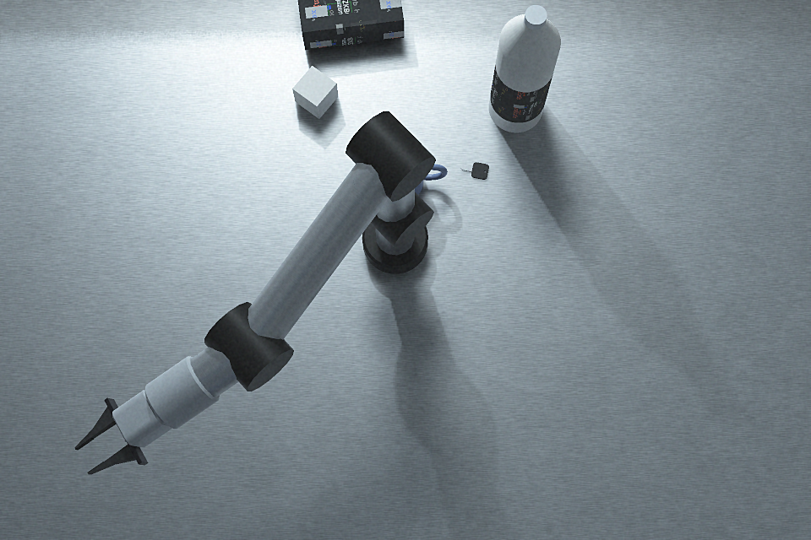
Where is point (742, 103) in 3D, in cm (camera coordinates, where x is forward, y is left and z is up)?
(190.0, -54.8, 27.1)

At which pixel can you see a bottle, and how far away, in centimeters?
[524,70], 166.9 centimeters

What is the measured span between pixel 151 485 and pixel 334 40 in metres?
0.763

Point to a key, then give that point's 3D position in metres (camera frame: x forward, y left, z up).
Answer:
(477,170), at (1.865, -0.115, 0.158)

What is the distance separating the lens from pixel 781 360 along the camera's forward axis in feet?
5.849

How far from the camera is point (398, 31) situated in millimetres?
1909

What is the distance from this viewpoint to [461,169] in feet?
6.126

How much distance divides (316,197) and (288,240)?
82 millimetres

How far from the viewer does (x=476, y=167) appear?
6.124 feet

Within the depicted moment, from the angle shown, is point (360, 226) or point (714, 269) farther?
point (714, 269)

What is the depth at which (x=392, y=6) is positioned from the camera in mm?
1882

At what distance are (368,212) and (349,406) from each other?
41.7cm

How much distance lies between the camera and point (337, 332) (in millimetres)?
1795

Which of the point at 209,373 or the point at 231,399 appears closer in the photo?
the point at 209,373

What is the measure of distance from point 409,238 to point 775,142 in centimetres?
64.1

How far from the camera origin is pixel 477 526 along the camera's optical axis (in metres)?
1.715

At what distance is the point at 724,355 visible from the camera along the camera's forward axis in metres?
1.785

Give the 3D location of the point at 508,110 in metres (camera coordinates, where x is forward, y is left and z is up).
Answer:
(1.811, -0.159, 0.248)

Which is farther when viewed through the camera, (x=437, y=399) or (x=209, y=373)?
(x=437, y=399)
